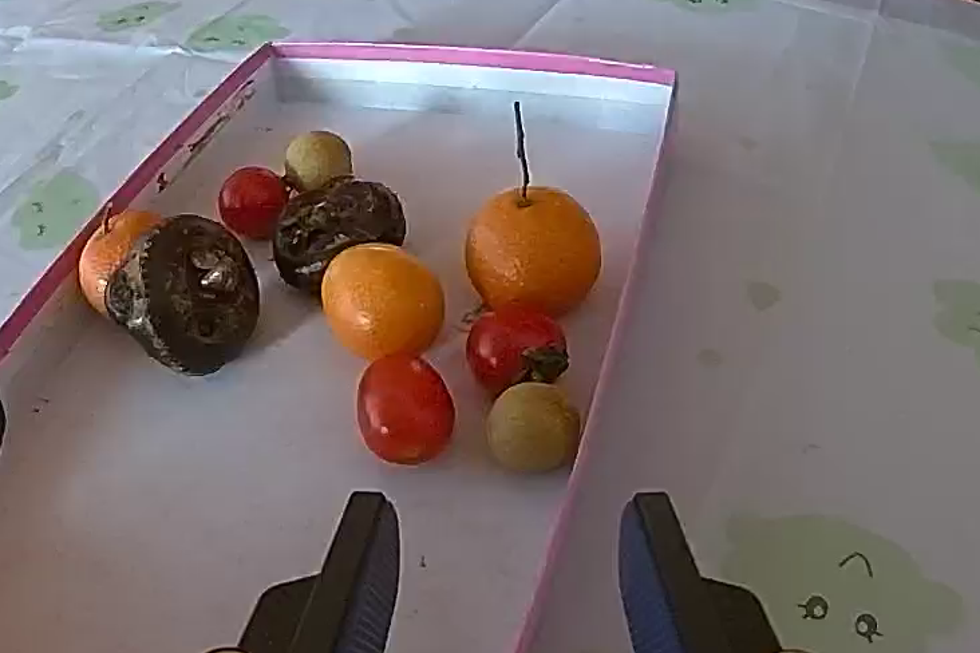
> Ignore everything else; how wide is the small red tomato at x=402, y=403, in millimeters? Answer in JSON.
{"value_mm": 26}
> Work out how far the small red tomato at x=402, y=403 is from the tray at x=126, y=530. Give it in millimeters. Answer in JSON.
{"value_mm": 90}
